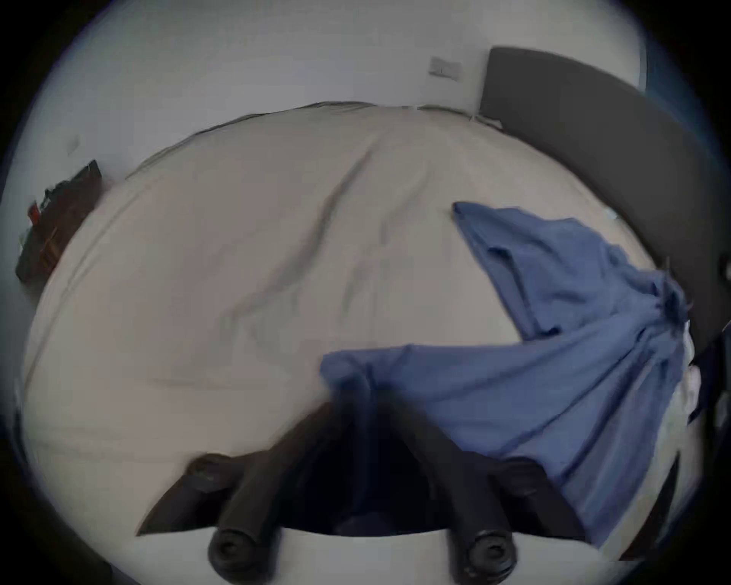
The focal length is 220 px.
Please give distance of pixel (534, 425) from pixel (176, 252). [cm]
Around 32.5cm.
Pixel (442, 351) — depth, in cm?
Somewhere near 11.6cm.
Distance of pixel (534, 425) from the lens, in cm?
Approximately 8.8cm.
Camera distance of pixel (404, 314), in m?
Roughly 0.133m.
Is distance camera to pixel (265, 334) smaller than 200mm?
Yes.
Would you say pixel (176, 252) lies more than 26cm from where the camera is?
No.
